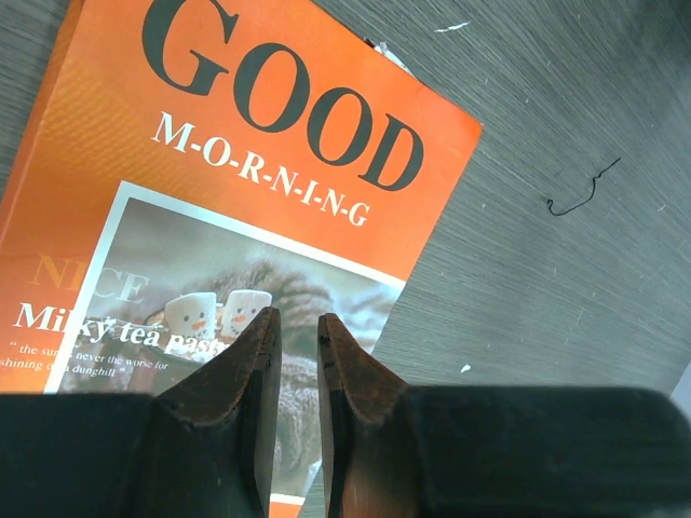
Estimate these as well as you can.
Of the surface at column 327, row 87 and the surface at column 583, row 474, the lower depth value goes to the surface at column 583, row 474.
The image puts the surface at column 568, row 173 at a depth of 0.363 m.
The distance separating the surface at column 327, row 87 and the surface at column 61, row 340 is roughly 0.138 m.
The estimated distance from the surface at column 583, row 474 to the surface at column 628, row 378 is 0.653 m.
